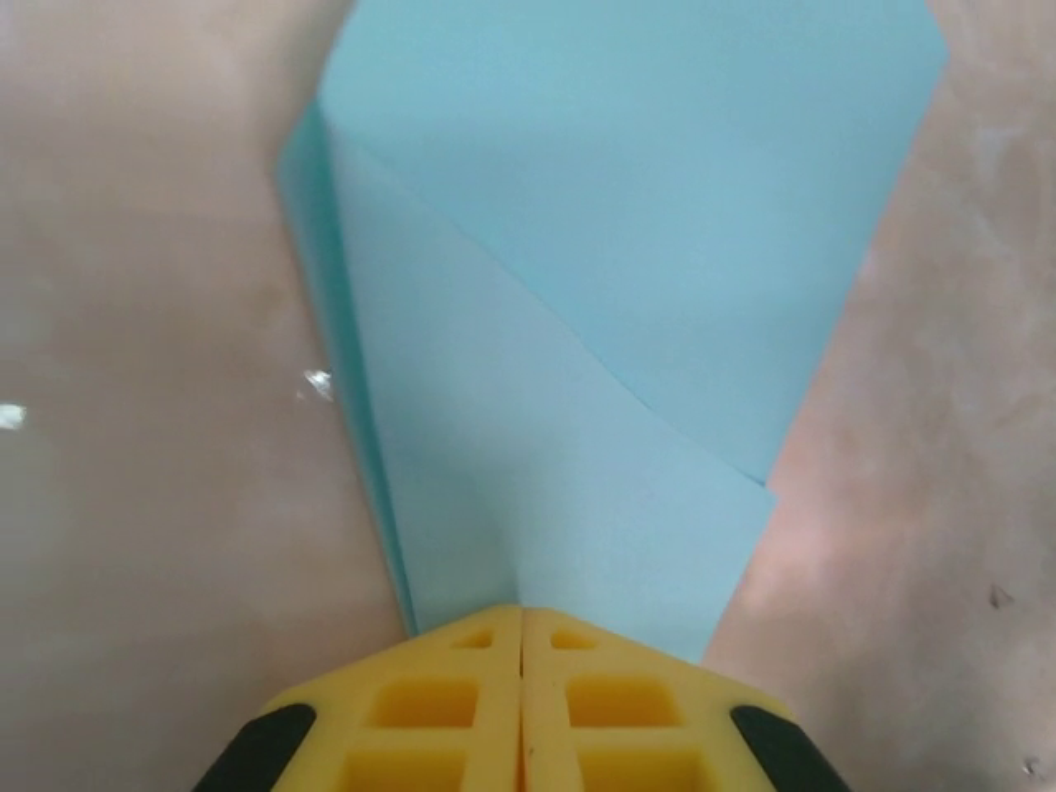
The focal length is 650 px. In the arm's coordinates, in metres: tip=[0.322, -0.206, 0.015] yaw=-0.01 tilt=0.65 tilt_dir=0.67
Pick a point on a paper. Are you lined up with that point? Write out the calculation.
Paper: at (584, 251)
Going straight down, the gripper lands at: (514, 632)
Error right in the image ≈ 0.011 m
Error up in the image ≈ 0.056 m
Image right, in the arm's axes = (cos(yaw), sin(yaw)) = (cos(-0.01), sin(-0.01)) = (1.000, -0.010)
Image up, in the arm's axes = (-sin(yaw), cos(yaw)) = (0.010, 1.000)
Move = error right * image right + error up * image up = 0.011 * (1.000, -0.010) + 0.056 * (0.010, 1.000) = (0.012, 0.056) m
Target = tip + move = (0.322, -0.206) + (0.012, 0.056) = (0.334, -0.150) m
Length of the move = sqrt(0.012^2 + 0.056^2) = 0.057 m
Lined up (within 0.02 m)? 0.057 >= 0.02, so no
